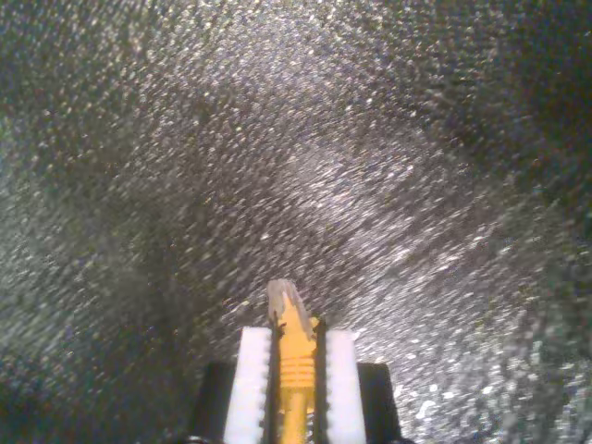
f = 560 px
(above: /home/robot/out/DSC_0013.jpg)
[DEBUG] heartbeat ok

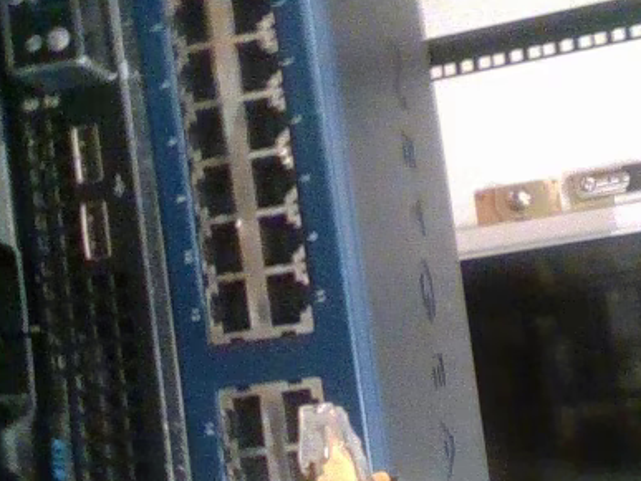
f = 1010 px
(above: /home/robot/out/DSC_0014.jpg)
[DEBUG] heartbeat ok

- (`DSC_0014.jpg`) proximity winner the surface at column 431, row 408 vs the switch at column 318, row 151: switch at column 318, row 151
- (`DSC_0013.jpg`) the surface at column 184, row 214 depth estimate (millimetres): 332
